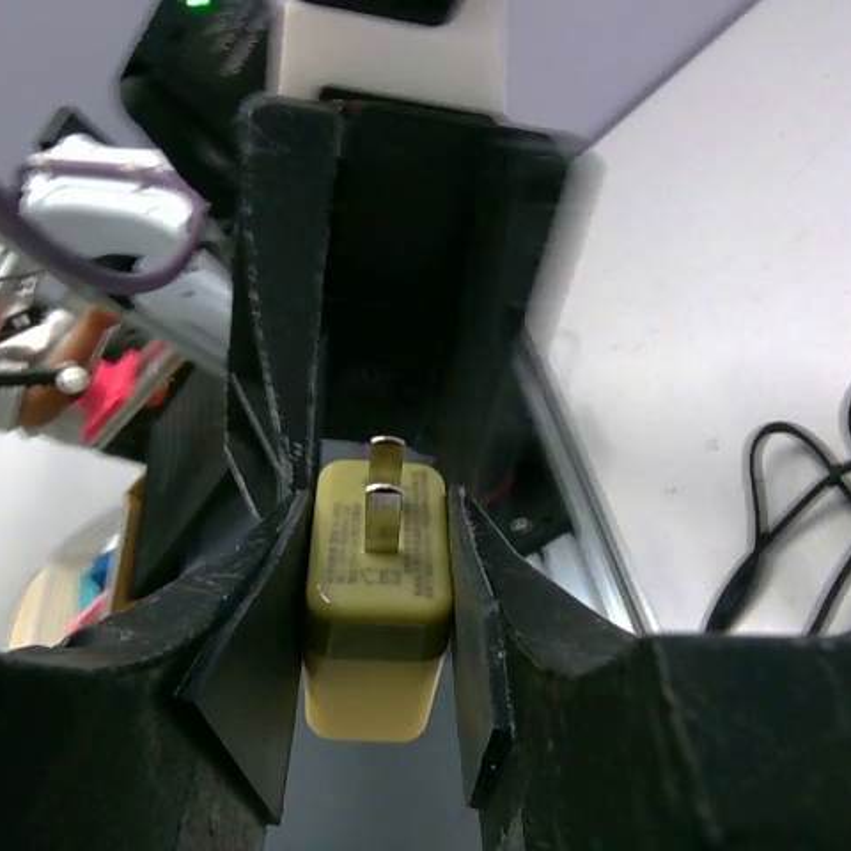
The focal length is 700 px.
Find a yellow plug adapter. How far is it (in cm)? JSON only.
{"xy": [380, 584], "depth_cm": 12.2}
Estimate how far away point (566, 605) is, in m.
0.087
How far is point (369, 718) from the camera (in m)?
0.136
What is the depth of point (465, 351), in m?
0.180
